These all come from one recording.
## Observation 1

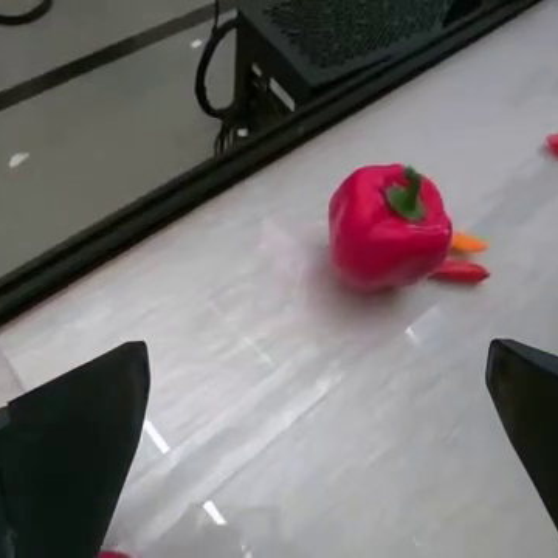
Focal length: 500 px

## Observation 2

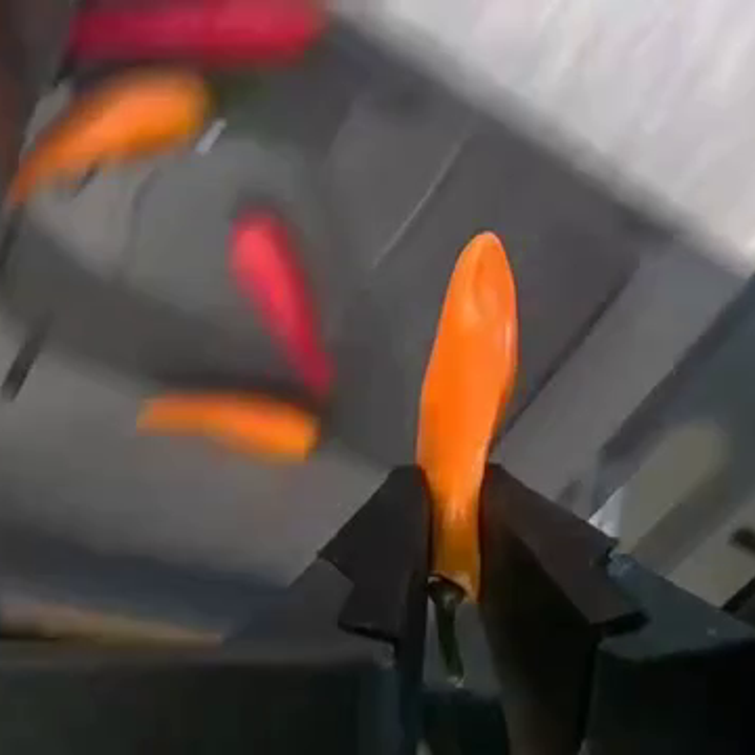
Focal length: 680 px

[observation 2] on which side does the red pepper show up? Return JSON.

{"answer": "left"}

